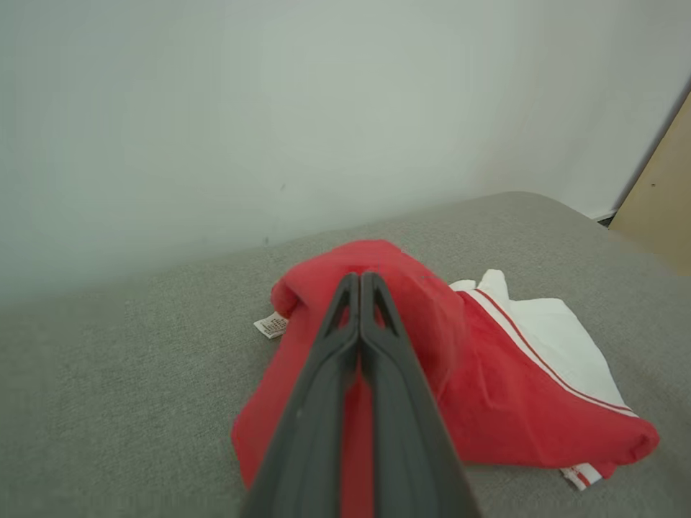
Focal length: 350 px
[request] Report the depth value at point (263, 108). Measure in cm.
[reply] Somewhere near 41.6cm.
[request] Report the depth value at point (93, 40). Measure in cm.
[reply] Somewhere near 30.5cm.
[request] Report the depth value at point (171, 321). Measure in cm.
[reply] Somewhere near 27.2cm.
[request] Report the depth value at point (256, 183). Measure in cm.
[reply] Somewhere near 46.5cm.
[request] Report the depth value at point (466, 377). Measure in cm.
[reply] Somewhere near 20.7cm.
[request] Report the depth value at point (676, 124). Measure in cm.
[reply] Somewhere near 100.6cm.
